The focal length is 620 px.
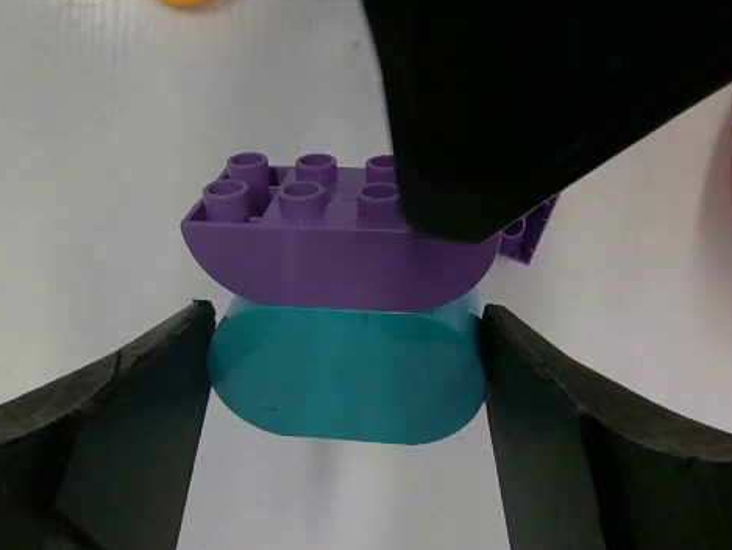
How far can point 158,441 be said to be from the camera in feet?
0.361

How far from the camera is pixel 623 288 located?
0.335m

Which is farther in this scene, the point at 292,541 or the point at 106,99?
the point at 292,541

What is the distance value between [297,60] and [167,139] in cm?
7.0

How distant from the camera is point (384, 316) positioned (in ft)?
0.417

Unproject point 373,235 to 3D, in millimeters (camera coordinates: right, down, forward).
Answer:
(1, -8, 118)

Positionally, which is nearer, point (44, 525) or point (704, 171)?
point (44, 525)

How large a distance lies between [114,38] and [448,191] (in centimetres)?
23.8

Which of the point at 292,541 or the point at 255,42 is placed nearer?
the point at 255,42

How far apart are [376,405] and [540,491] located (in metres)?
0.050

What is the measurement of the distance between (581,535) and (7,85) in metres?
0.286

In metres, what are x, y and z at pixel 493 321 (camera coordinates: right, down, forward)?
(0.027, 0.010, 0.132)

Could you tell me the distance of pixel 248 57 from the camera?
0.274 meters

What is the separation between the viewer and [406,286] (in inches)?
4.82

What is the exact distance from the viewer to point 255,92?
279 mm

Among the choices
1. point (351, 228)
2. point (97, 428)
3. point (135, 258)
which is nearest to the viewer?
point (97, 428)

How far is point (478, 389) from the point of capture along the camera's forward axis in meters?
0.135

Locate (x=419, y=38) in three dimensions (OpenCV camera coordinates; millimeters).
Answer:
(6, -27, 69)

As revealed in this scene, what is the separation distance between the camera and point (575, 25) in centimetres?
6.1

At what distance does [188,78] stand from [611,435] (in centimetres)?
25.2

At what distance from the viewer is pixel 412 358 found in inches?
5.22

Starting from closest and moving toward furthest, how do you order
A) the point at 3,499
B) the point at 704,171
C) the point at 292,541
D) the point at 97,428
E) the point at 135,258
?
the point at 3,499 < the point at 97,428 < the point at 135,258 < the point at 704,171 < the point at 292,541

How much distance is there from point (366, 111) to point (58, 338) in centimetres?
18.5
